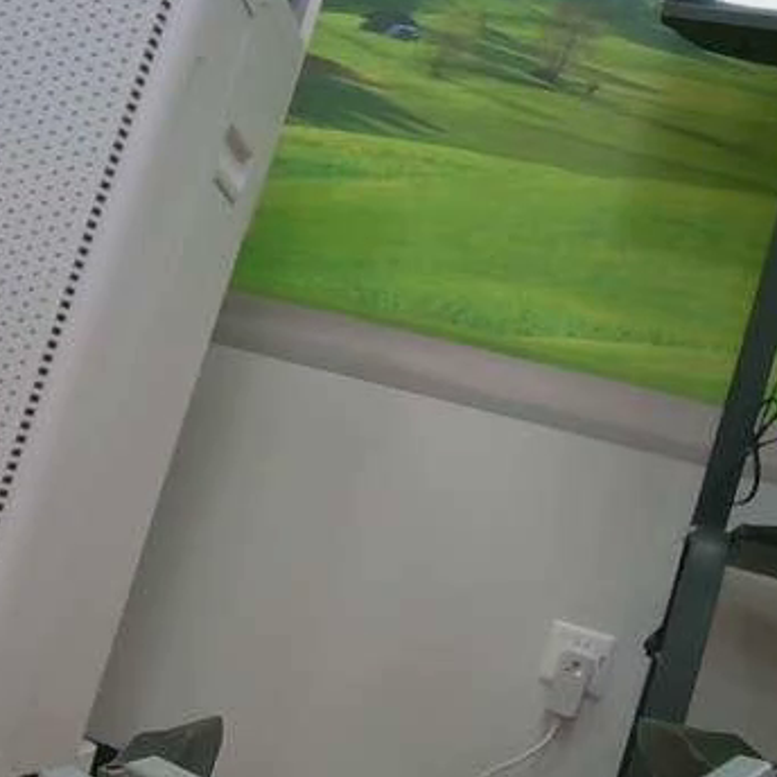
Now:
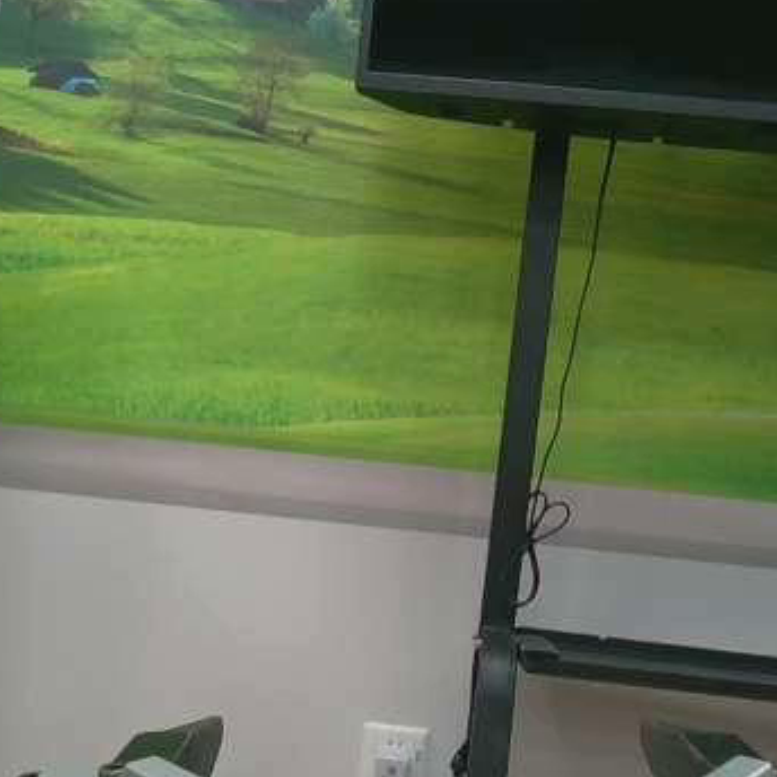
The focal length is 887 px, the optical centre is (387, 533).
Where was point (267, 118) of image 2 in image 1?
[559, 71]
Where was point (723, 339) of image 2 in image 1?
out of view
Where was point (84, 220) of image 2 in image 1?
[384, 141]
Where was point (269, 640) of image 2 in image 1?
[479, 528]
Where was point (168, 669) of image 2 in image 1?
[381, 539]
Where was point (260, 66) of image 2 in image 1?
[561, 27]
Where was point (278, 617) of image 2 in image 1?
[491, 508]
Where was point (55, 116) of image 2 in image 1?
[375, 54]
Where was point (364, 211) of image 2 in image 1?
[635, 157]
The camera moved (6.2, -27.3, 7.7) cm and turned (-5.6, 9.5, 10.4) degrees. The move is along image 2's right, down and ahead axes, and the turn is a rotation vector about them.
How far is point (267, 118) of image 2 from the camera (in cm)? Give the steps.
In image 1: (559, 71)
Lens distortion: small
With the camera's turn undone = (559, 71) rotated by (5.6, -9.5, -10.4) degrees = (318, -51)
Shift in y = -51 - 118 = -169 px
Pixels from centre = -51 - 533 = -584 px
Depth = (focal length * move down - pixels from centre * move ahead) / shift = (887 * (-27.3) - (-584) * 7.7) / (-169) = (-24215.1 - (-4496.8)) / (-169) = -19718.3 / (-169) = 116.7 cm
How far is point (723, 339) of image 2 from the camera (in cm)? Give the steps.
In image 1: out of view, so can't triangulate
Depth ≈ 113.4 cm
